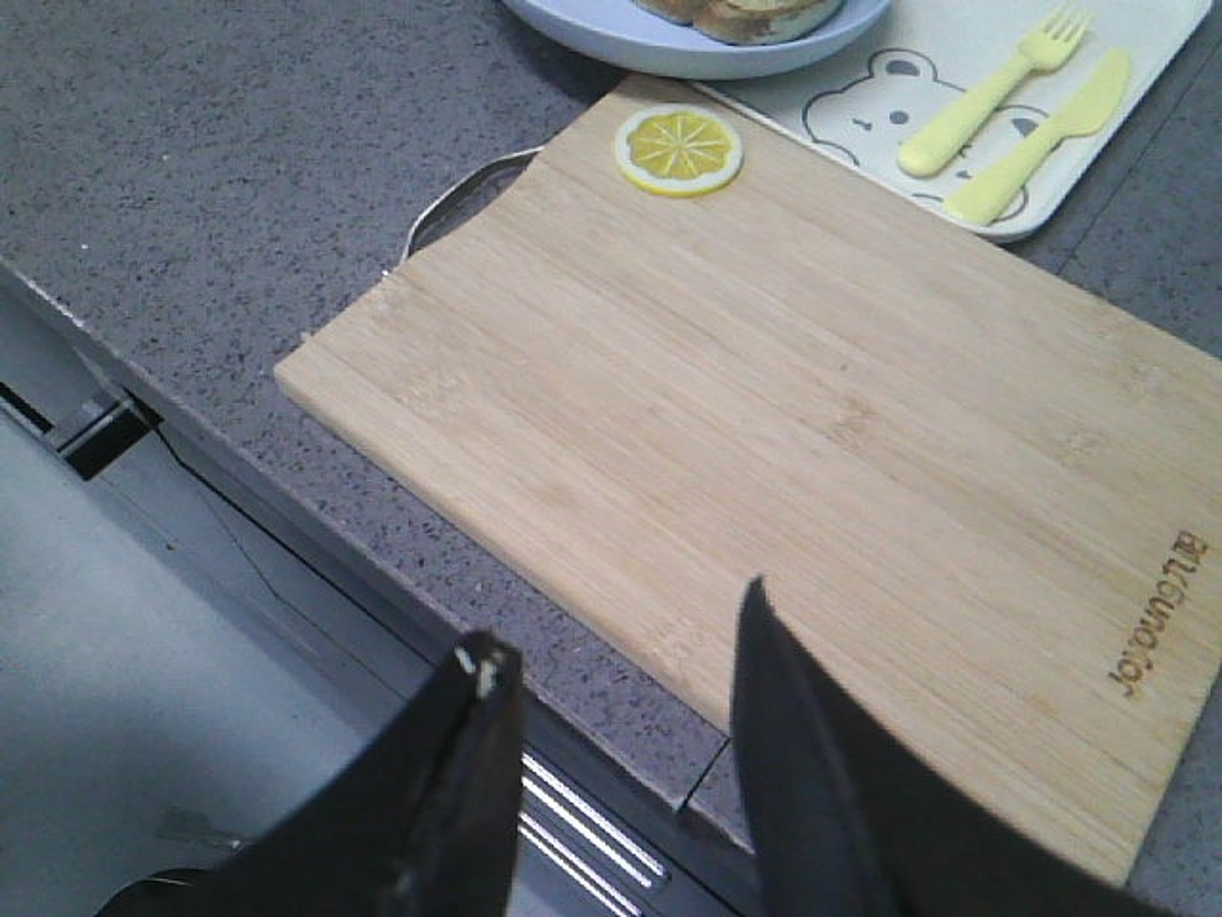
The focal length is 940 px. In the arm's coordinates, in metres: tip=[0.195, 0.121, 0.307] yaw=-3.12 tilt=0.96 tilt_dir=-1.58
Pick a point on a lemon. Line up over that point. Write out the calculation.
Lemon: at (676, 151)
Where the gripper would land: (603, 912)
Gap right in the image ≈ 0.036 m
Gap up in the image ≈ 0.305 m
Image right, in the arm's axes = (cos(yaw), sin(yaw)) = (cos(-3.12), sin(-3.12)) = (-1.000, -0.022)
Image up, in the arm's axes = (-sin(yaw), cos(yaw)) = (0.022, -1.000)
Move = gap right × image right + gap up × image up = 0.036 × (-1.000, -0.022) + 0.305 × (0.022, -1.000) = (-0.029, -0.306) m
Goal = tip + move = (0.195, 0.121) + (-0.029, -0.306) = (0.166, -0.185) m
Length of the move = √((-0.029)² + (-0.306)²) = 0.307 m
Lined up before moving (within 0.02 m)? 0.307 ≥ 0.02, so no
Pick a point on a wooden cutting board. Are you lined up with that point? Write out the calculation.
Wooden cutting board: at (783, 377)
Where the gripper would land: (603, 912)
Gap right in the image ≈ 0.072 m
Gap up in the image ≈ 0.185 m
Image right, in the arm's axes = (cos(yaw), sin(yaw)) = (cos(-3.12), sin(-3.12)) = (-1.000, -0.022)
Image up, in the arm's axes = (-sin(yaw), cos(yaw)) = (0.022, -1.000)
Move = gap right × image right + gap up × image up = 0.072 × (-1.000, -0.022) + 0.185 × (0.022, -1.000) = (-0.068, -0.187) m
Goal = tip + move = (0.195, 0.121) + (-0.068, -0.187) = (0.127, -0.066) m
Length of the move = √((-0.068)² + (-0.187)²) = 0.199 m
Lined up (within 0.02 m)? 0.199 ≥ 0.02, so no
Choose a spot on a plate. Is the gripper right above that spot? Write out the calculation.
Plate: at (617, 33)
Where the gripper would land: (603, 912)
Gap right in the image ≈ 0.008 m
Gap up in the image ≈ 0.342 m
Image right, in the arm's axes = (cos(yaw), sin(yaw)) = (cos(-3.12), sin(-3.12)) = (-1.000, -0.022)
Image up, in the arm's axes = (-sin(yaw), cos(yaw)) = (0.022, -1.000)
Move = gap right × image right + gap up × image up = 0.008 × (-1.000, -0.022) + 0.342 × (0.022, -1.000) = (0.000, -0.342) m
Goal = tip + move = (0.195, 0.121) + (0.000, -0.342) = (0.195, -0.221) m
Length of the move = √(0.000² + (-0.342)²) = 0.342 m
Lined up (within 0.02 m)? 0.342 ≥ 0.02, so no
